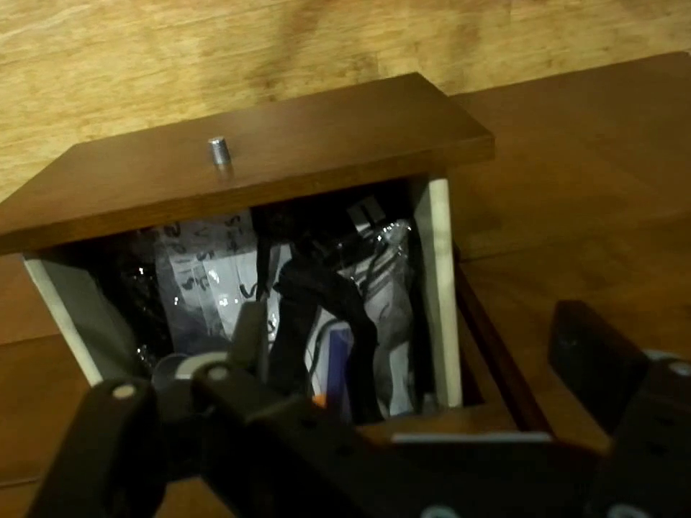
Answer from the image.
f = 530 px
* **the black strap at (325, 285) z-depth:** 43.0 centimetres.
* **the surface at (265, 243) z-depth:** 43.4 centimetres.
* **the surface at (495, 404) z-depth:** 44.3 centimetres.
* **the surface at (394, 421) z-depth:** 44.5 centimetres.
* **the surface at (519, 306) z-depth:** 54.6 centimetres.
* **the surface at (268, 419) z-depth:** 9.2 centimetres.
